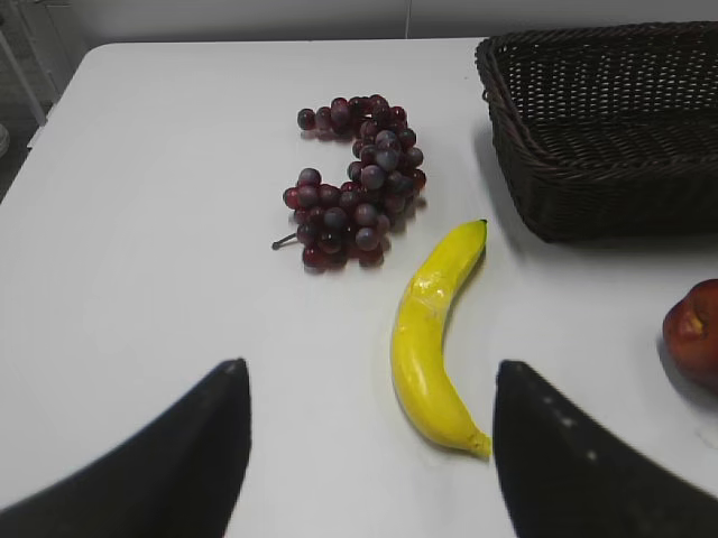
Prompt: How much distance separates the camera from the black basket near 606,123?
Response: 56.0 centimetres.

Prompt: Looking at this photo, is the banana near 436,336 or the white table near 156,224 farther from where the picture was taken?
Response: The white table.

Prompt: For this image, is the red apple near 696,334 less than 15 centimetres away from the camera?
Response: No.

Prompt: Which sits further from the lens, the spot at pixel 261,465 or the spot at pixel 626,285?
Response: The spot at pixel 626,285.

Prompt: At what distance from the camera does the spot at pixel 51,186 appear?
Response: 52.8 centimetres.

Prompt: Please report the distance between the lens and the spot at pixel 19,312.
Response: 42.7 centimetres.

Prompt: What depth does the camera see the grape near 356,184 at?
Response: 47.9 centimetres.

